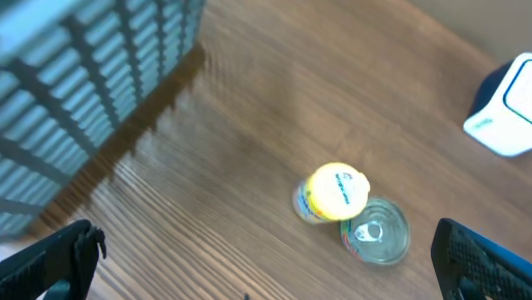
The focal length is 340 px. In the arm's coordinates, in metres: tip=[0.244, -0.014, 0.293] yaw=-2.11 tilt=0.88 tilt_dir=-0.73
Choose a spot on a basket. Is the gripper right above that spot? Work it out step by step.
Basket: at (69, 9)
Where the gripper would land: (203, 255)
Offset right in the image ≈ -0.082 m
Offset up in the image ≈ 0.096 m
Image right, in the arm's axes = (cos(yaw), sin(yaw)) = (cos(-2.11), sin(-2.11)) = (-0.513, -0.858)
Image up, in the arm's axes = (-sin(yaw), cos(yaw)) = (0.858, -0.513)
Move = offset right × image right + offset up × image up = -0.082 × (-0.513, -0.858) + 0.096 × (0.858, -0.513) = (0.124, 0.021) m
New position = tip + move = (0.244, -0.014) + (0.124, 0.021) = (0.368, 0.007) m
Length of the move = √(0.124² + 0.021²) = 0.126 m
Lined up (within 0.02 m)? 0.126 ≥ 0.02, so no
